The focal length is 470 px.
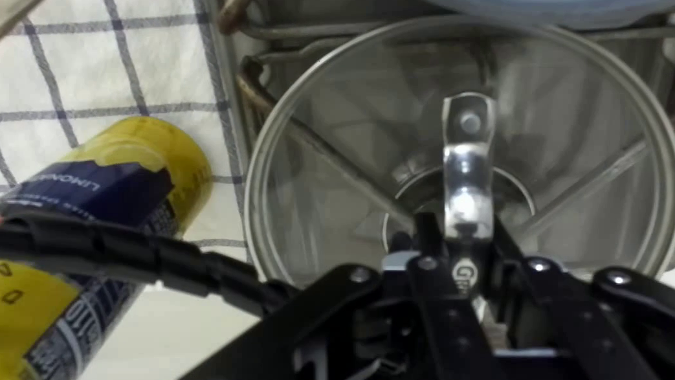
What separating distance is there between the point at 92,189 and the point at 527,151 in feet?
0.63

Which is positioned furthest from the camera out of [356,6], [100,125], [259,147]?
[100,125]

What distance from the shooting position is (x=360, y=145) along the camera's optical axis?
236 mm

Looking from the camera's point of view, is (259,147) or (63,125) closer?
(259,147)

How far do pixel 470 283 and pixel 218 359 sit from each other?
8.9 cm

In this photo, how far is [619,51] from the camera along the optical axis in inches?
8.79

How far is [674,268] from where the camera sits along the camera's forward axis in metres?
0.26

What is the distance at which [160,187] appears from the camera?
0.20 metres

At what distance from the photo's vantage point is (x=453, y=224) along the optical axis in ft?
0.50

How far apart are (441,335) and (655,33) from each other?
0.20 m

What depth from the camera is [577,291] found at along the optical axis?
109mm

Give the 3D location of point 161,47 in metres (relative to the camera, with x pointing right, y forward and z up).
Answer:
(-0.077, 0.217, 0.063)

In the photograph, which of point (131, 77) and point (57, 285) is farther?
point (131, 77)

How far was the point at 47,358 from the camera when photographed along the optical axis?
0.13 m

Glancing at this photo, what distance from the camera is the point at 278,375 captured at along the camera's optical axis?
0.09 metres

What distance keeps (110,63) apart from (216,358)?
17.6cm

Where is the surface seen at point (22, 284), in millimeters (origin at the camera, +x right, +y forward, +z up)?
(-83, 130, -25)

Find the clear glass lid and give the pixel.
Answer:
(547, 133)
